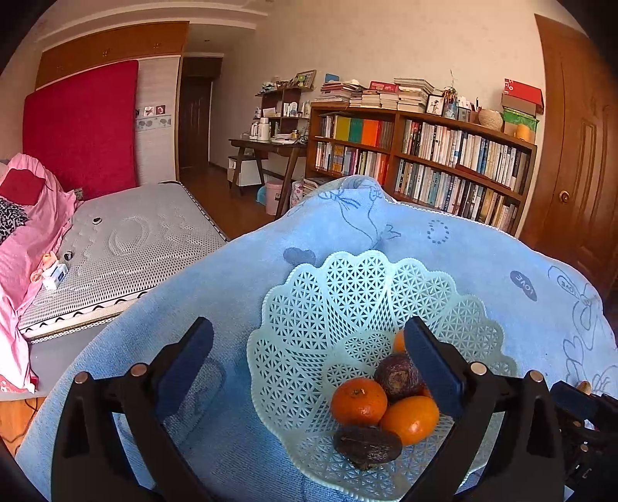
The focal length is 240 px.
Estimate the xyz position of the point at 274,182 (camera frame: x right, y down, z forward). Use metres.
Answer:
(-0.340, -0.756, 2.467)

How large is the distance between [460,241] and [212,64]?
17.953 feet

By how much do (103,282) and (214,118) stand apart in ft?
15.697

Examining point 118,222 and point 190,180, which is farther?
point 190,180

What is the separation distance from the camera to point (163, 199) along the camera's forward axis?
1.520m

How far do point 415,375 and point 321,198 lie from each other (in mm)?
254

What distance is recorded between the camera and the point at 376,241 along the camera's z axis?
12.59 inches

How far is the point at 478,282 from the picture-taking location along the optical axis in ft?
0.955

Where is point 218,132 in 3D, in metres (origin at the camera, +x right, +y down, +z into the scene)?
(-1.774, -2.432, 4.143)

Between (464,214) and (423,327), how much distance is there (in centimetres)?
129.1

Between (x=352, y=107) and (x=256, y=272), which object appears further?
(x=352, y=107)

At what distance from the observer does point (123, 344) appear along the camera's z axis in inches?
4.40

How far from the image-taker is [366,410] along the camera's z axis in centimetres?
12.3

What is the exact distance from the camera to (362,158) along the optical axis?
153.9cm

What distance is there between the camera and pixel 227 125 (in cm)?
375.7

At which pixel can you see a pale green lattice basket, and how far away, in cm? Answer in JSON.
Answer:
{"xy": [347, 293], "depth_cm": 22.4}

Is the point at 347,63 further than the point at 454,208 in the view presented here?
Yes

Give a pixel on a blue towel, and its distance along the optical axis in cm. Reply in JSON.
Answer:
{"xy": [239, 270], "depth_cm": 20.4}

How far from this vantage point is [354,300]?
225 millimetres
